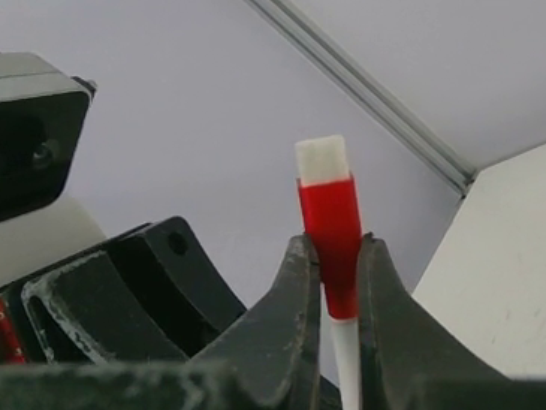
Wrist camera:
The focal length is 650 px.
Operator: In terms of distance to the camera, which is greater: the point at <383, 270> or the point at <536, 223>?
Robot: the point at <536, 223>
Operator: In terms of distance to the camera, which is greater: the glossy red plastic pen cap @ <329, 217> or the point at <141, 159>?
Robot: the point at <141, 159>
Operator: In terms of distance to the camera, which is greater: the point at <373, 156> or the point at <141, 277>?
Robot: the point at <373, 156>
Operator: In terms of distance to the camera, which is greater: the point at <27, 270> or the point at <62, 298>?
Robot: the point at <27, 270>
Operator: Please estimate how far the glossy red plastic pen cap @ <329, 217> lies from the point at <27, 270>.
Robot: 0.097 meters
